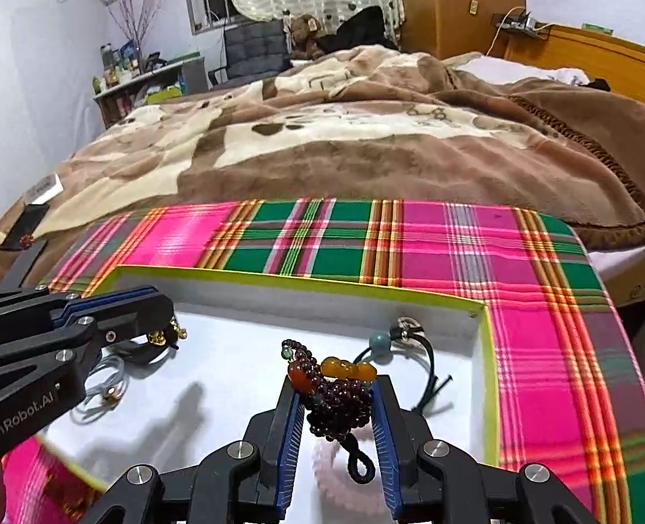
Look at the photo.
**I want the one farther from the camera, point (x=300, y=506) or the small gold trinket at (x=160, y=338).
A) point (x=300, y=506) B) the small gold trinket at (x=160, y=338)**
B

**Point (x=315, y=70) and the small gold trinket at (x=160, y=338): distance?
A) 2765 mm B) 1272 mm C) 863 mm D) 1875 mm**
B

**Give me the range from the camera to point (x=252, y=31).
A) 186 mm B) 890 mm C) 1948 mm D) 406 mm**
C

